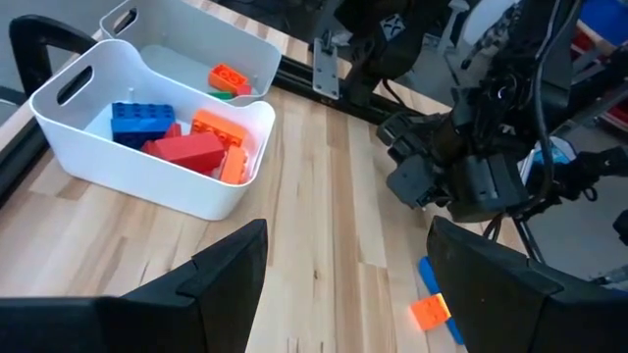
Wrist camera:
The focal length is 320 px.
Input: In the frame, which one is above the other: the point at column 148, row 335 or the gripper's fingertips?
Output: the gripper's fingertips
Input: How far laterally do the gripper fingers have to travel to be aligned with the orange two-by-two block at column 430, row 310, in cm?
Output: 12.5 centimetres to the right
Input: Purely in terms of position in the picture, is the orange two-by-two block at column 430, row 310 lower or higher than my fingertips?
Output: lower
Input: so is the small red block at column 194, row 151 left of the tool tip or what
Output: yes
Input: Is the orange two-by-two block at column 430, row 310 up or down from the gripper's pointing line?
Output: down
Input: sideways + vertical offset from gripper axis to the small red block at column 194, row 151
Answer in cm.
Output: 13.2 centimetres to the left, 2.6 centimetres down
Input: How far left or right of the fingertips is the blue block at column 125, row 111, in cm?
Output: 22.5 centimetres to the left
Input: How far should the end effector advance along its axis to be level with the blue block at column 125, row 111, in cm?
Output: approx. 25.9 centimetres
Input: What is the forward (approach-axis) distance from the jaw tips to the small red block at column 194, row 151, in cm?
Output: approx. 20.8 centimetres
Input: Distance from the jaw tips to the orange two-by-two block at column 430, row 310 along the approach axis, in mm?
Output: approx. 206 millimetres
